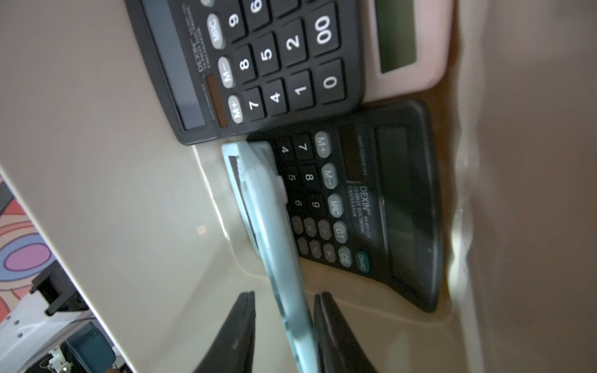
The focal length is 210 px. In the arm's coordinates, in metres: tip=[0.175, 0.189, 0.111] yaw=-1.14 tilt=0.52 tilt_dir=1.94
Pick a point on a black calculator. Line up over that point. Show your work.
Black calculator: at (252, 65)
Spot straight below the gripper: (289, 305)
Error right in the picture ≈ -0.055 m
Error up in the picture ≈ 0.095 m
Picture right, in the arm's axes = (cos(yaw), sin(yaw)) = (cos(-1.14), sin(-1.14)) = (0.418, -0.909)
Picture up, in the arm's axes = (-sin(yaw), cos(yaw)) = (0.909, 0.418)
Move = error right × picture right + error up × picture up = -0.055 × (0.418, -0.909) + 0.095 × (0.909, 0.418) = (0.063, 0.090) m
Target = tip + move = (0.175, 0.189) + (0.063, 0.090) = (0.238, 0.279) m
Distance to move = √(0.063² + 0.090²) = 0.110 m
Lined up before moving (within 0.02 m)? 0.110 ≥ 0.02, so no
